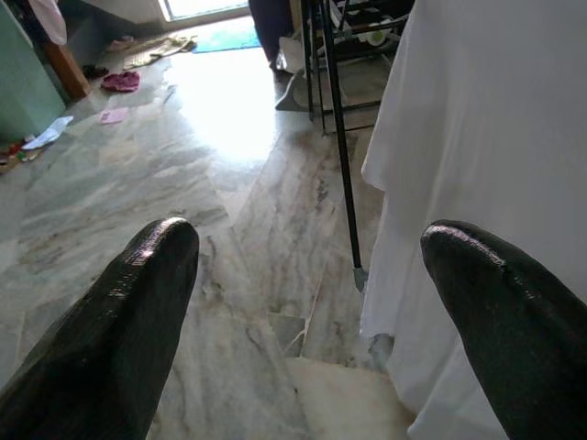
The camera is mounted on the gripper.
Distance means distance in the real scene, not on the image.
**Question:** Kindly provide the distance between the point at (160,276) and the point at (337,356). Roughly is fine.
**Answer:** 32 inches.

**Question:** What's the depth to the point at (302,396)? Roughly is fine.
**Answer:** 31 inches.

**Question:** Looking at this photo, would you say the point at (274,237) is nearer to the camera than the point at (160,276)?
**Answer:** No.

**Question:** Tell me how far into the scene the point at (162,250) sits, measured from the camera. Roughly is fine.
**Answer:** 3 inches.

